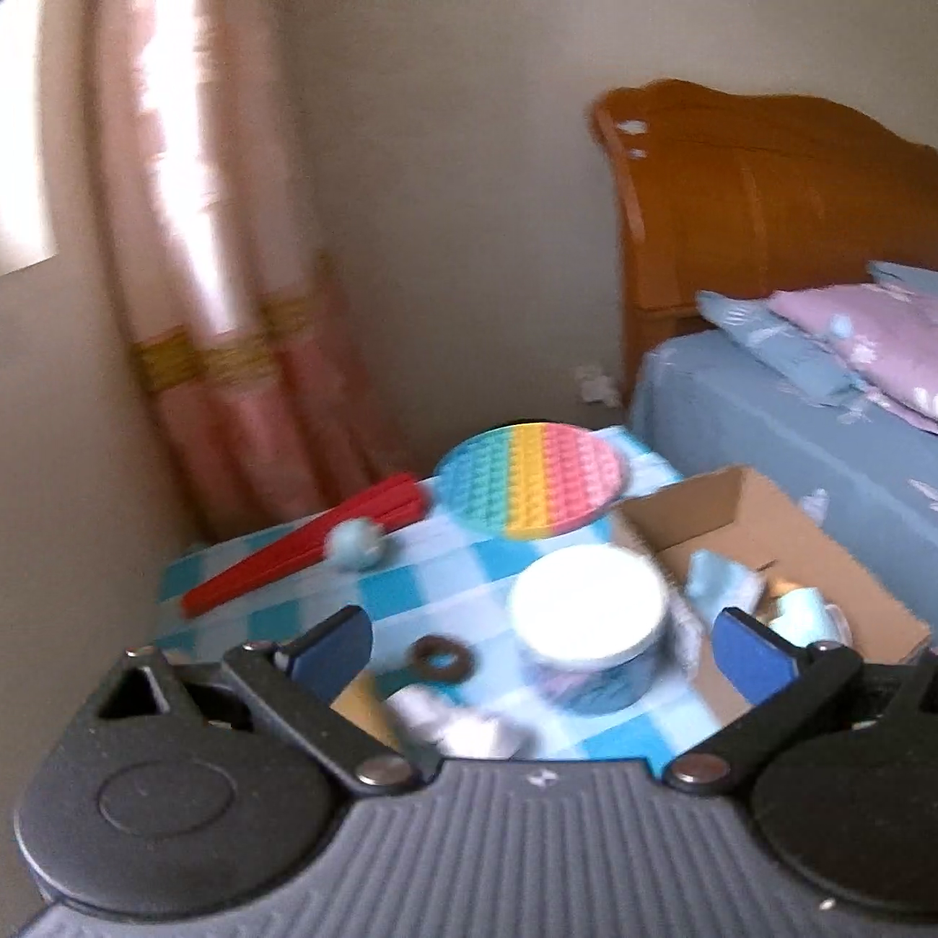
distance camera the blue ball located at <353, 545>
445 mm
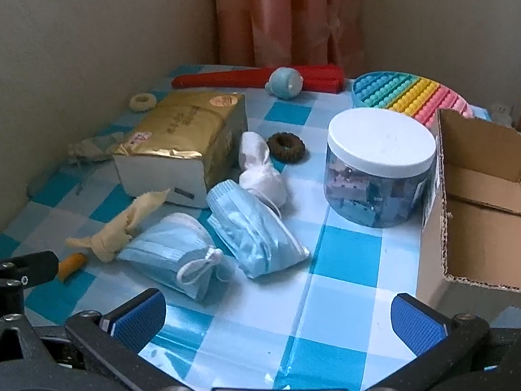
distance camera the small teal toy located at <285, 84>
460 mm
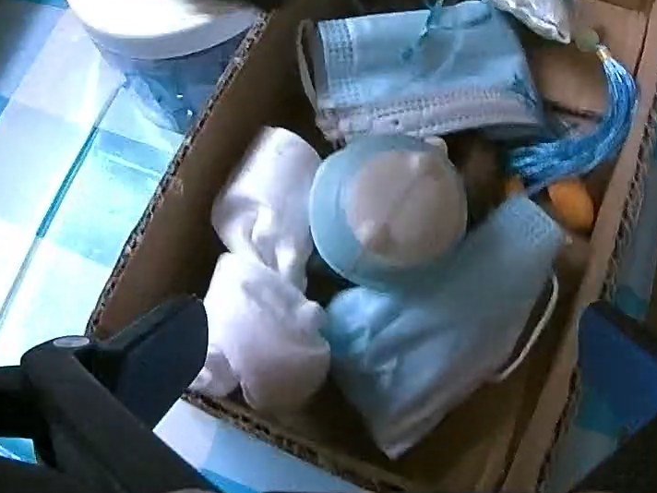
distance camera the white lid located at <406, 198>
182 mm
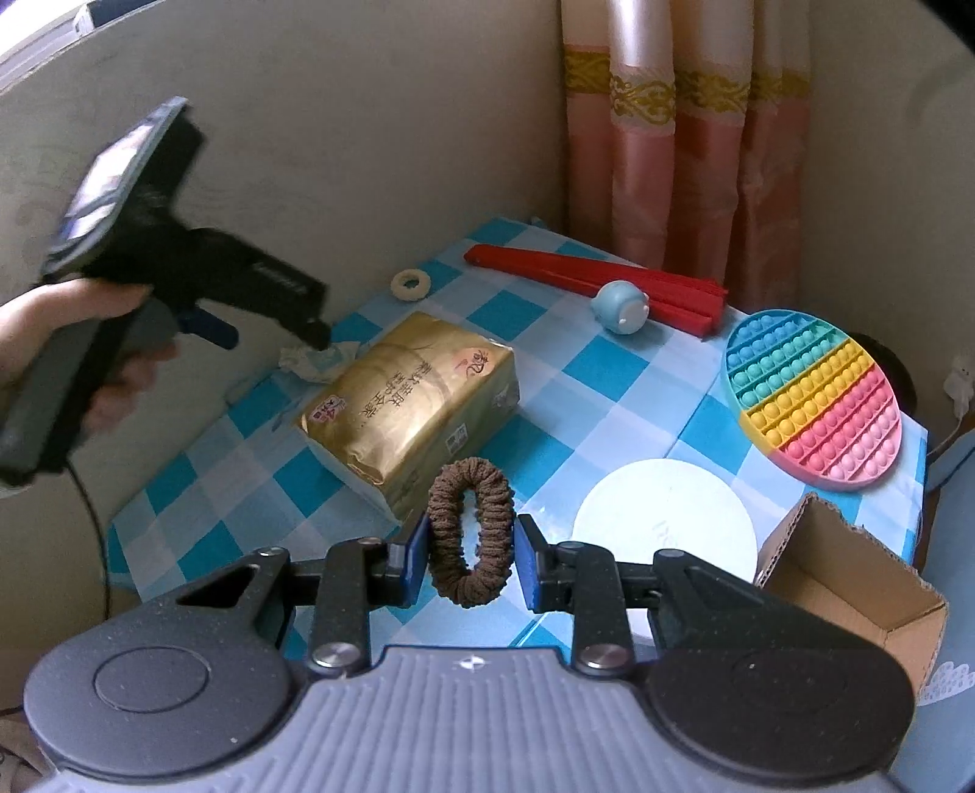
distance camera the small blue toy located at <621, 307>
350 mm
